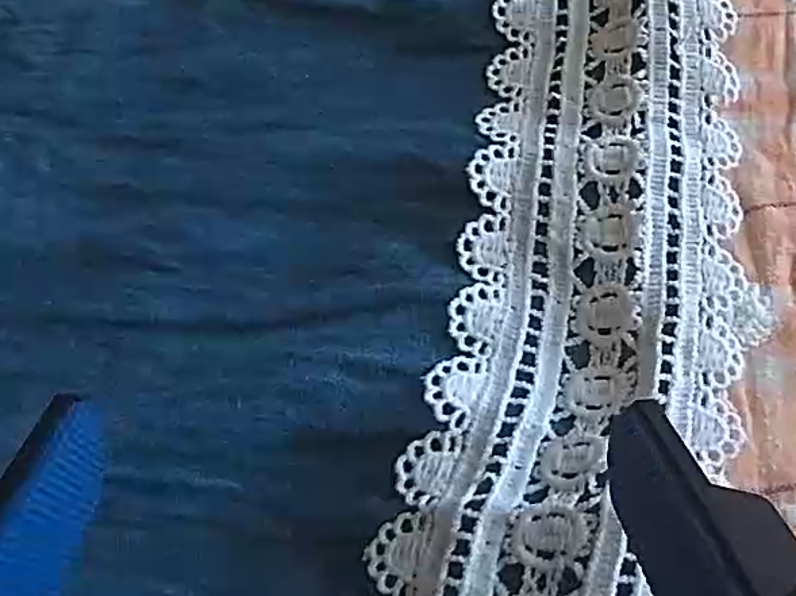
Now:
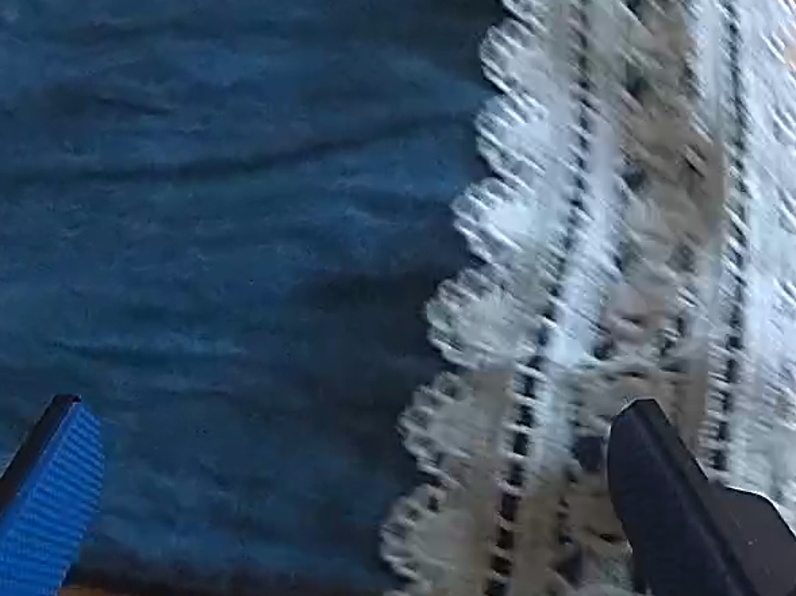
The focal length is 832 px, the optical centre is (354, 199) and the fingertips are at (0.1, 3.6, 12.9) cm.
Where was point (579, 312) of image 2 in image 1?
[516, 466]
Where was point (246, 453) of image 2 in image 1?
[235, 571]
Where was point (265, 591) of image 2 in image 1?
out of view
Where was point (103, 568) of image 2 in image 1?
out of view
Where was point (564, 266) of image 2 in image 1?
[508, 430]
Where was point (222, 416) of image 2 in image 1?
[216, 540]
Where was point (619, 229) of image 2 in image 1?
[559, 399]
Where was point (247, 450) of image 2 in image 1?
[236, 569]
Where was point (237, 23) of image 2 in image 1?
[239, 196]
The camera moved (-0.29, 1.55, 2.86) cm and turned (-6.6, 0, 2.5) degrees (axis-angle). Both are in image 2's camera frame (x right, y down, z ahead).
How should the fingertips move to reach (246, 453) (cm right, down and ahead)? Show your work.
Match in image 1: (235, 571)
Lens distortion: too large to triangulate
Estimated depth ≈ 14.0 cm
Right of the camera ≈ -1.9 cm
Down from the camera ≈ 4.4 cm
From the fingertips = (right, down, depth) - fingertips = (-1.9, 4.4, 14.0) - (0.1, 3.6, 12.9) = (-2.0, 0.8, 1.1) cm
Between the fingers? maybe
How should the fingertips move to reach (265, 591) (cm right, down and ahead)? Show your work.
Match in image 1: out of view, so can't triangulate
Estimated depth ≈ 12.9 cm
Right of the camera ≈ -1.5 cm
Down from the camera ≈ 6.6 cm
From the fingertips = (right, down, depth) - fingertips = (-1.5, 6.6, 12.9) - (0.1, 3.6, 12.9) = (-1.6, 3.0, 0.0) cm
Between the fingers? no
